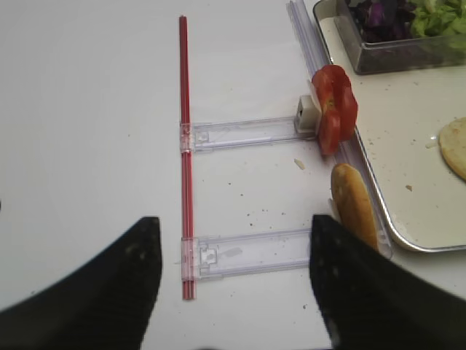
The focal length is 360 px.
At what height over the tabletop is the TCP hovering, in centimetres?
The drop is 21.2 centimetres.
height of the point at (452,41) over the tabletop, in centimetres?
Its height is 3.8 centimetres.
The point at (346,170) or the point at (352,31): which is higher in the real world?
The point at (346,170) is higher.
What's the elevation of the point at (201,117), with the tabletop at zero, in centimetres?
Its height is 0.0 centimetres.
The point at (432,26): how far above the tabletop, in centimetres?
Its height is 2.7 centimetres.
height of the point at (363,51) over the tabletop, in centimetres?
It's 3.4 centimetres up.
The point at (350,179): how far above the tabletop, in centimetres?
It's 9.0 centimetres up.
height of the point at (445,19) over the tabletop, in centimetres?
Its height is 3.6 centimetres.
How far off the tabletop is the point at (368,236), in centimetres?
Its height is 8.1 centimetres.
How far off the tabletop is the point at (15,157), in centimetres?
It's 0.0 centimetres up.
